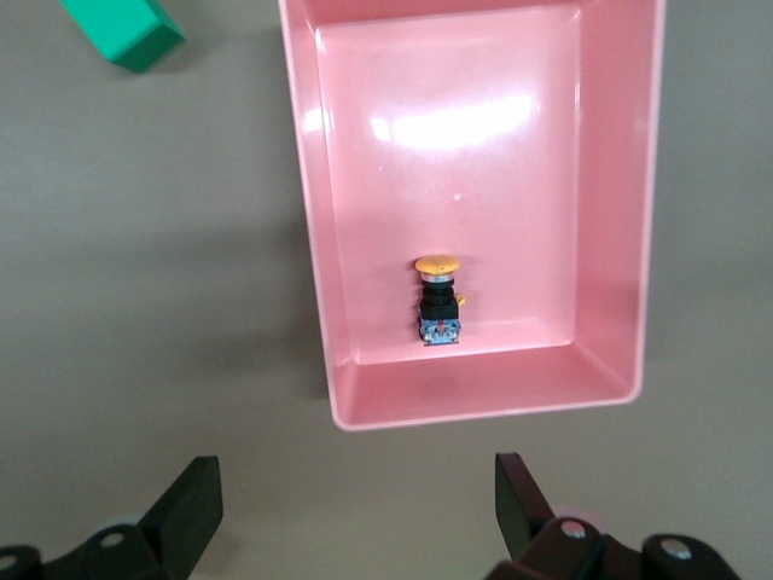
What tool-frame translation puts the tip on the green cube in cm? Positive means right and down and forward.
Answer: -16.9, -22.2, 19.2
Which side of the fingers is the pink tray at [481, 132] on, and how far over in cm? Use signs: + is right.
Answer: 9.2
what's the forward distance to the pink tray from the fingertips along the gripper's pointing direction
(Unit: cm)
Answer: 25.4
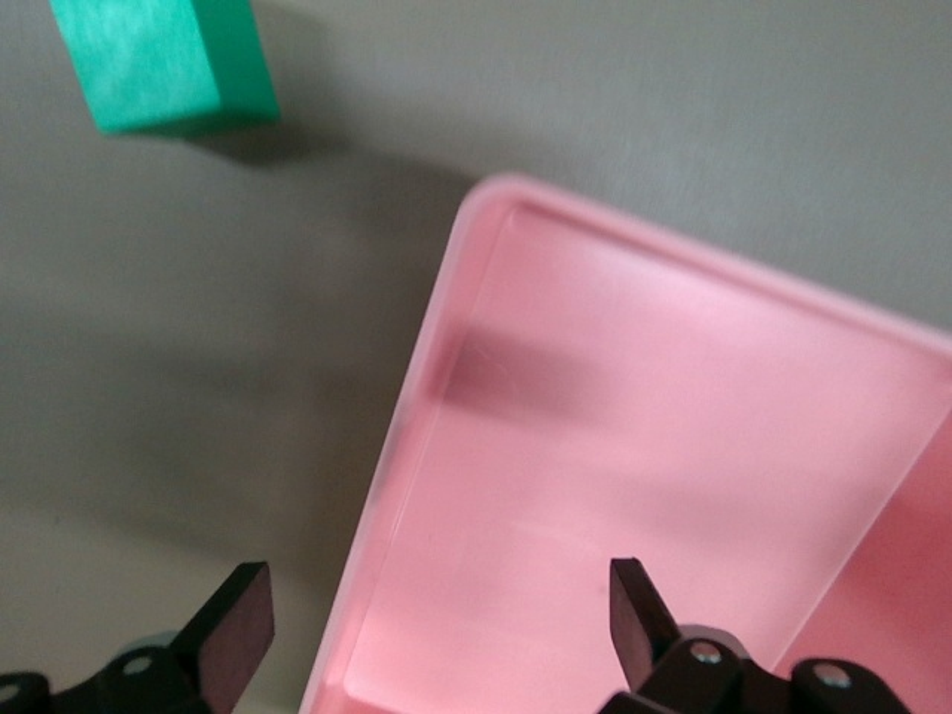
What tool-frame translation puts the tip on the pink tray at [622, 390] in cm? Positive means right and down and forward.
Answer: 7.7, -3.4, 10.3
Which side of the fingers is the green cube on, and how far over in cm? Count right as positive.
Answer: -9.3
what's the forward distance to the green cube from the fingertips along the gripper's pointing direction
(Unit: cm)
Answer: 4.8
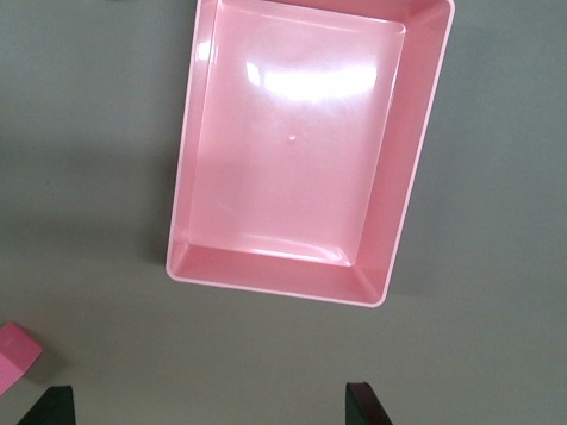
What tool-frame translation puts the tip on the pink tray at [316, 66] in cm? Use signs: + is right and down and forward.
Answer: 10.1, -19.6, 39.1
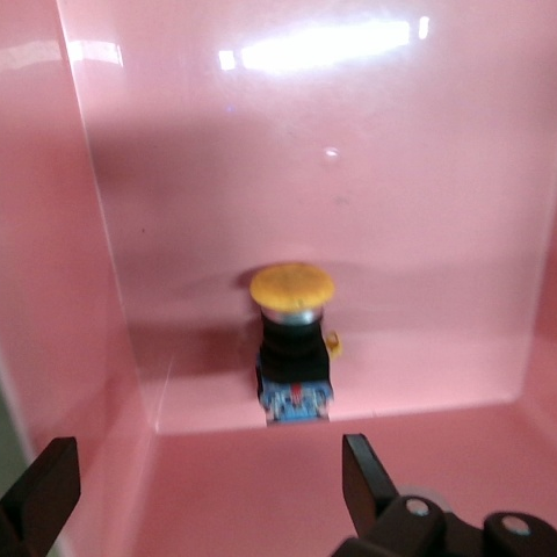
What tool-frame translation puts the tip on the pink bin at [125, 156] in cm? Count right and down and forward as positive.
Answer: -4.0, -11.0, 5.0
